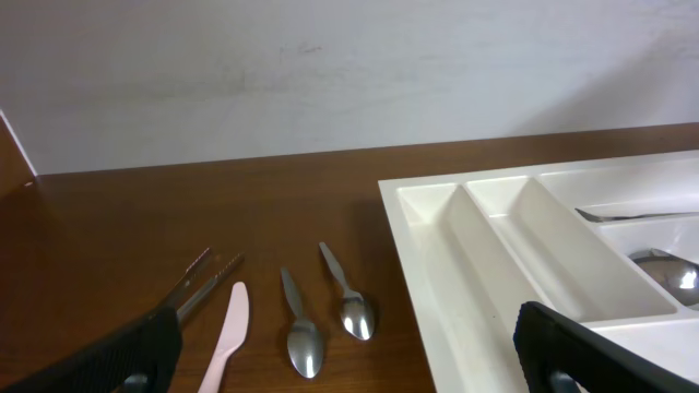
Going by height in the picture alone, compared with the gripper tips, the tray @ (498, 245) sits higher.
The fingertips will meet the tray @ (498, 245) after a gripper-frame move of 12.8 cm right, 10.0 cm down and 18.7 cm forward.
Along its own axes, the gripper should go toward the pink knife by 9.9 cm left and 16.4 cm down.
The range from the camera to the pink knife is 30.2 cm.
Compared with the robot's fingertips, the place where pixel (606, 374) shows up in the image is lower.
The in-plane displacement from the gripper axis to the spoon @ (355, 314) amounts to 0.4 cm right and 14.6 cm down.
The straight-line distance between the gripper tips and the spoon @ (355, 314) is 21.1 cm.
